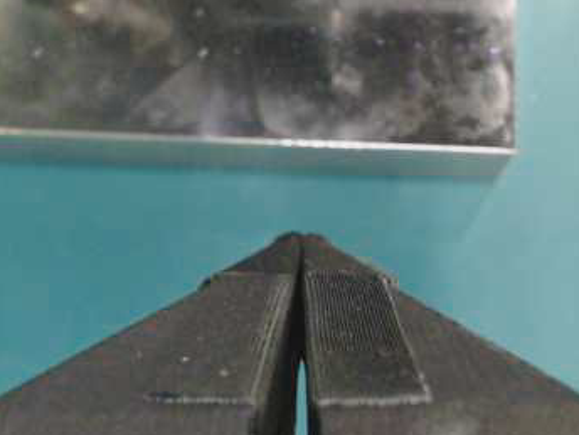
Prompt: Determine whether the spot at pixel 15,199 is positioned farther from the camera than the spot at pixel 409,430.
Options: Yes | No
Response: Yes

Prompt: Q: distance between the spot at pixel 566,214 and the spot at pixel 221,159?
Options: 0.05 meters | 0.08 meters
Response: 0.08 meters

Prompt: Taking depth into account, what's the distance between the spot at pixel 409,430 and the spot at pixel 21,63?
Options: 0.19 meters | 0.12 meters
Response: 0.19 meters

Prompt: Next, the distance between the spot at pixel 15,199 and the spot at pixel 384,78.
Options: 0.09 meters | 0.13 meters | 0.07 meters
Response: 0.09 meters

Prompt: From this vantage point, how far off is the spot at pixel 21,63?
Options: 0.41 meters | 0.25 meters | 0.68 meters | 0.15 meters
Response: 0.25 meters

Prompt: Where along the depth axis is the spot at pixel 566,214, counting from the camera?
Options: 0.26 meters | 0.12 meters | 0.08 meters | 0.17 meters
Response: 0.26 meters

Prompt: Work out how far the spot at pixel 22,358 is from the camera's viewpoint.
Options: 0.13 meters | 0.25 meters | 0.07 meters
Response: 0.25 meters

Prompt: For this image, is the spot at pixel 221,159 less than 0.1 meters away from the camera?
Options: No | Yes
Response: No

